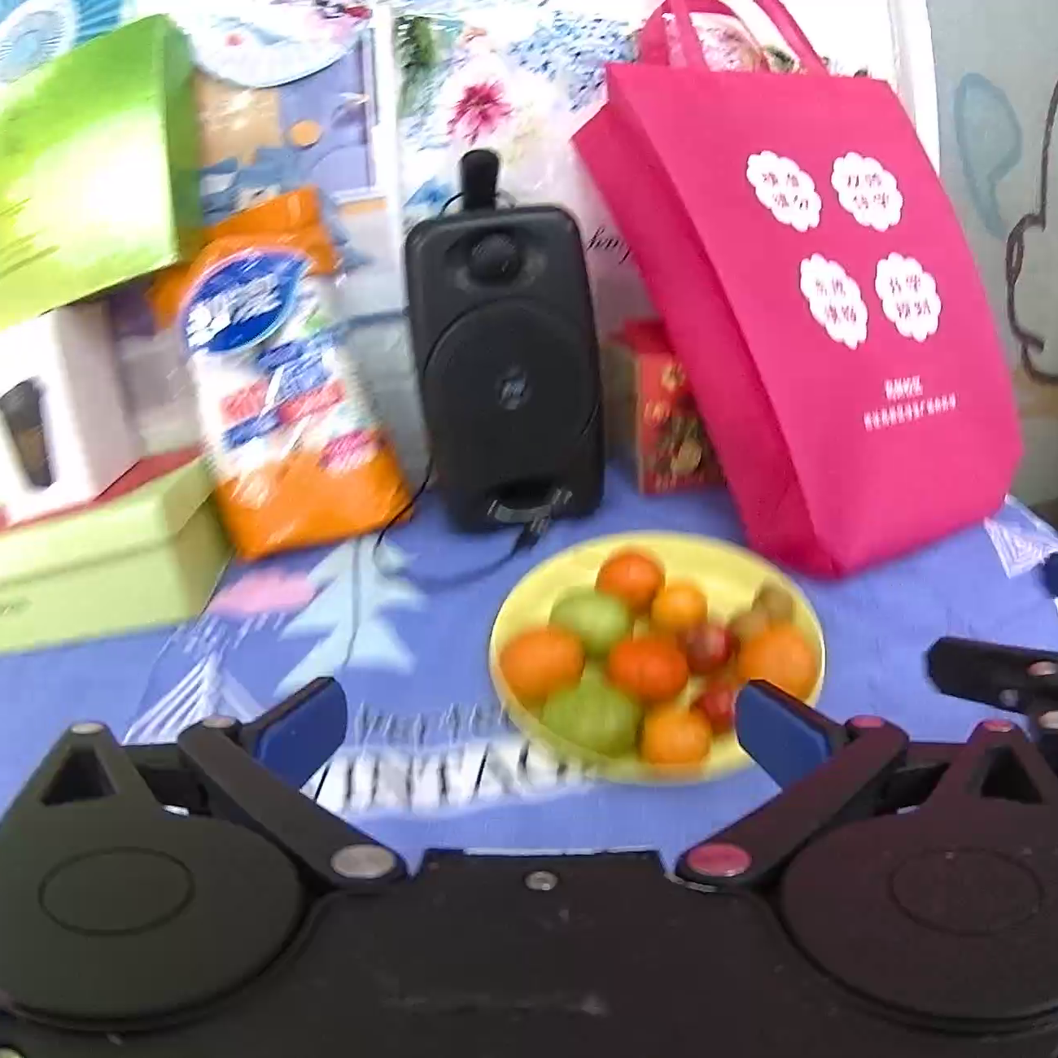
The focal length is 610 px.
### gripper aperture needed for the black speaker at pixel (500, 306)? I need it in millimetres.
117 millimetres wide.

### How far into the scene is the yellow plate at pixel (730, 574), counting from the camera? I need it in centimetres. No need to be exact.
The camera is 36 centimetres from the yellow plate at pixel (730, 574).

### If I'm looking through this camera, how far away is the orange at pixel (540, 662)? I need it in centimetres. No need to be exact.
Somewhere near 28 centimetres.

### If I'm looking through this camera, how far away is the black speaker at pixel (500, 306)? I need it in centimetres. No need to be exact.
Close to 36 centimetres.

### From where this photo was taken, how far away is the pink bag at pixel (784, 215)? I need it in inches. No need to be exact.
It's roughly 14 inches from the lens.

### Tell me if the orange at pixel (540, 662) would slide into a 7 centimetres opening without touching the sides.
yes

